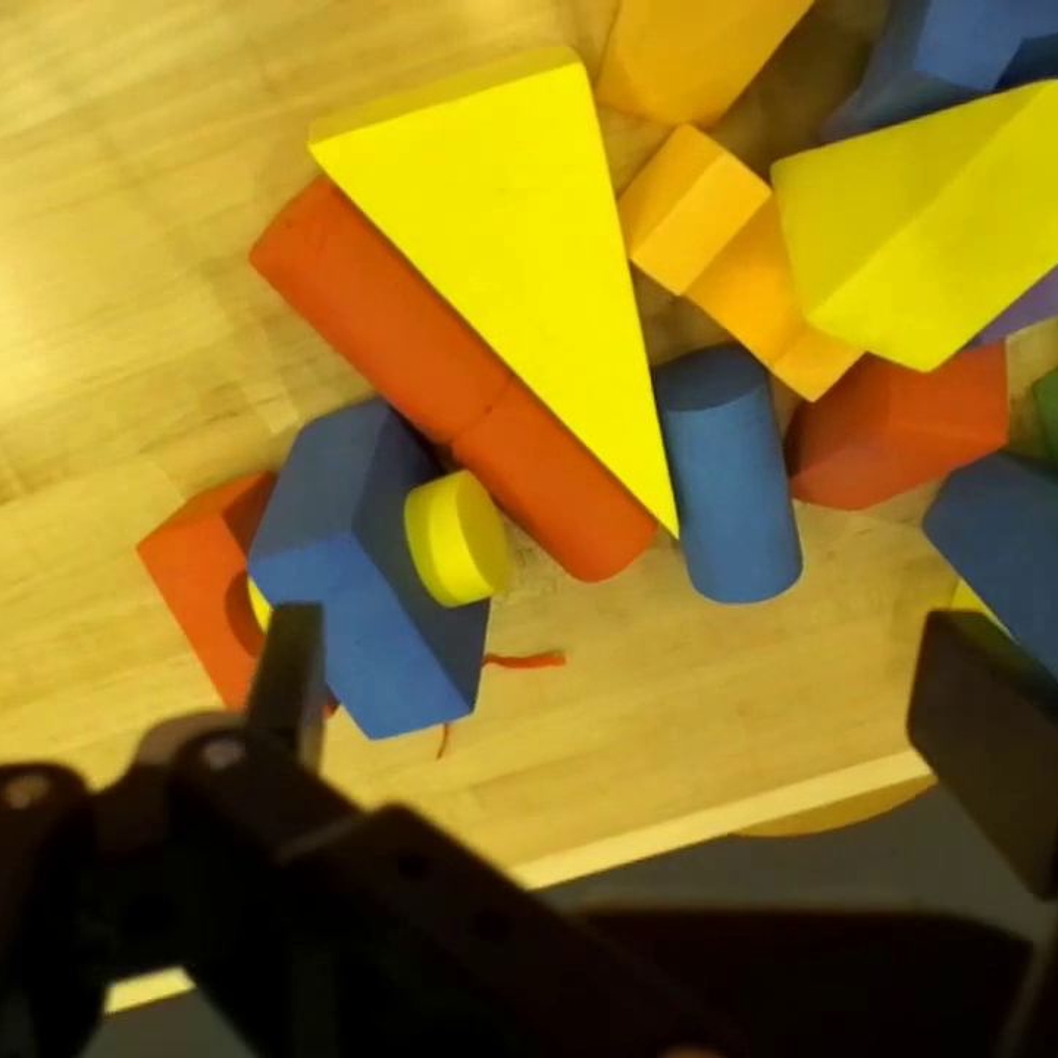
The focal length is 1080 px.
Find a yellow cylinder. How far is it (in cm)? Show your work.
Location: (451, 516)
Edge pixels: (439, 480), (474, 601)
Size in pixels = sqrt((474 - 439)**2 + (601 - 480)**2) = 126 px
Real size ~ 3.7 cm
Depth = focal length * real size / size in pixels = 1080 * 3.7 / 126 = 31.7 cm
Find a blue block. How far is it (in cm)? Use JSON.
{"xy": [404, 644], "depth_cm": 31.1}
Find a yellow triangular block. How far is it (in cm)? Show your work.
Location: (947, 203)
Edge pixels: (953, 107), (1012, 301)
Size in pixels = sqrt((1012 - 953)**2 + (301 - 107)**2) = 203 px
Real size ~ 4.9 cm
Depth = focal length * real size / size in pixels = 1080 * 4.9 / 203 = 26.1 cm
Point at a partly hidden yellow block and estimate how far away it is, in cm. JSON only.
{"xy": [698, 193], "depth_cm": 28.9}
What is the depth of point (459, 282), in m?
0.299
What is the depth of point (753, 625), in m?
0.418
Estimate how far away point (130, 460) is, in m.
0.370
